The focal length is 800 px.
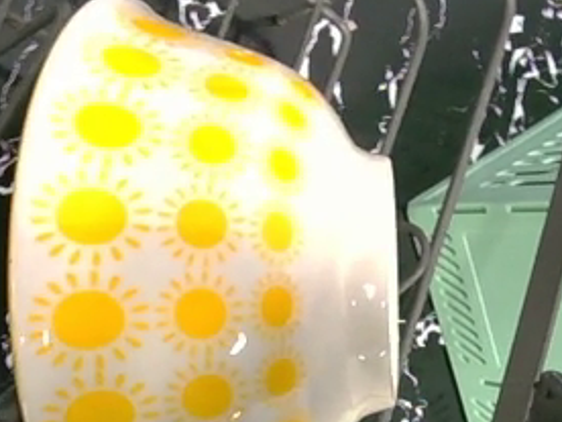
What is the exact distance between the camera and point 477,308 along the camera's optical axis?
0.325m

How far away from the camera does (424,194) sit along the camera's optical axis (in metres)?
0.336

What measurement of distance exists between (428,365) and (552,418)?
21.1 centimetres

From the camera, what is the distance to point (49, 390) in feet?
0.380

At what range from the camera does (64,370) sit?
11.6 centimetres

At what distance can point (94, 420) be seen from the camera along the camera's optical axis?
0.118m

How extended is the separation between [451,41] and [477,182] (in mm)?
64

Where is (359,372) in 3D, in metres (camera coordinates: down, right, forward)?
(0.029, 0.014, 0.142)

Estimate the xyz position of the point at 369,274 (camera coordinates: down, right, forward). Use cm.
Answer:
(1.1, 1.6, 14.0)

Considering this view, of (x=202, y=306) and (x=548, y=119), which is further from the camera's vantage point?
(x=548, y=119)

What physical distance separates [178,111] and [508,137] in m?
0.274

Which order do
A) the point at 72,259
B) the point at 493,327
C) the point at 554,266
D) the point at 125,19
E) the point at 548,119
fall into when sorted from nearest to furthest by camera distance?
the point at 72,259, the point at 125,19, the point at 554,266, the point at 493,327, the point at 548,119

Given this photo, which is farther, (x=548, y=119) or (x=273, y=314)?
(x=548, y=119)

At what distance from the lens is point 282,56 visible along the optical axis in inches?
11.54

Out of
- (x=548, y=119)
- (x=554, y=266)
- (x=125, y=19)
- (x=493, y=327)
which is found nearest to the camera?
(x=125, y=19)

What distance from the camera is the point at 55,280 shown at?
0.115m

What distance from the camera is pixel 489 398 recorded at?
1.114 ft

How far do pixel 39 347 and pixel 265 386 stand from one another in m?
0.036

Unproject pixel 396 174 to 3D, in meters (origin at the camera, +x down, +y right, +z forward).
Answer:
(-0.014, 0.047, 0.328)

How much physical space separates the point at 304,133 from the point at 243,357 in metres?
0.041

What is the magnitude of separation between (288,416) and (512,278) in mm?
193

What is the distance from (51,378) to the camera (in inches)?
4.56
